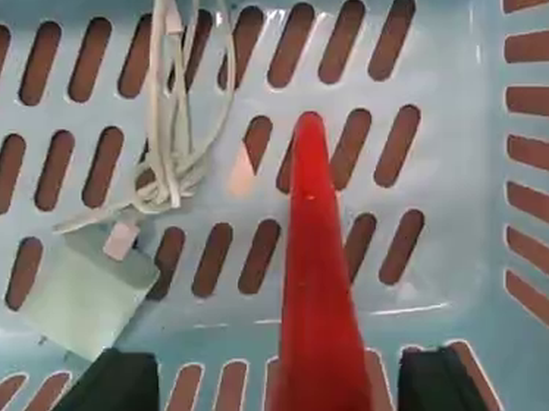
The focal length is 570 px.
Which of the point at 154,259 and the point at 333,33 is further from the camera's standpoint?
the point at 154,259

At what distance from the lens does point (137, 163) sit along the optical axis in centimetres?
25.6

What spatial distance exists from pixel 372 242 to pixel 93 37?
0.153m

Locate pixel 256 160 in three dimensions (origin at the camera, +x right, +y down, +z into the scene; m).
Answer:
(-0.008, -0.020, 0.255)

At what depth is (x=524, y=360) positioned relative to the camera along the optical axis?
8.40 inches

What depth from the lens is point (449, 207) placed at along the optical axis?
25.3 centimetres

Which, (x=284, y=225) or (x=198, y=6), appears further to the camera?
(x=284, y=225)

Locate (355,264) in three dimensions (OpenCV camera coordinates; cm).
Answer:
(3.8, 2.7, 26.2)

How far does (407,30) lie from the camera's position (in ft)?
0.780

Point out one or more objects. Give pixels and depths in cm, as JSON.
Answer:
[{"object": "charger", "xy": [90, 291], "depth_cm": 24.2}]

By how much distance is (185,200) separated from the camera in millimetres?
260

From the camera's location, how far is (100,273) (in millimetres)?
239

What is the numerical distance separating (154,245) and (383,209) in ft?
0.347

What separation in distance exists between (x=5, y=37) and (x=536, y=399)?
0.843 feet

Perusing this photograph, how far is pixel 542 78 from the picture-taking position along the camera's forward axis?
191 mm

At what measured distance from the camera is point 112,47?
0.810 ft
